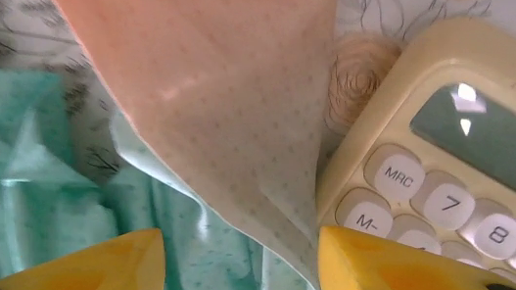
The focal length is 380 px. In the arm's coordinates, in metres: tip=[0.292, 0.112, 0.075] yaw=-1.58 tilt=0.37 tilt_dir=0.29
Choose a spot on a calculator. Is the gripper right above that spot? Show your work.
Calculator: at (454, 160)
Where the gripper would land: (248, 214)
Offset right in the picture ~ 0.066 m
Offset up in the picture ~ 0.013 m
Picture right, in the arm's axes = (cos(yaw), sin(yaw)) = (cos(-1.58), sin(-1.58)) = (-0.009, -1.000)
Picture up, in the arm's axes = (-sin(yaw), cos(yaw)) = (1.000, -0.009)
Move = offset right * picture right + offset up * picture up = 0.066 * (-0.009, -1.000) + 0.013 * (1.000, -0.009) = (0.012, -0.066) m
New position = tip + move = (0.292, 0.112) + (0.012, -0.066) = (0.304, 0.046) m
Length of the move = sqrt(0.012**2 + (-0.066)**2) = 0.067 m
Lined up (within 0.02 m)? 0.067 >= 0.02, so no
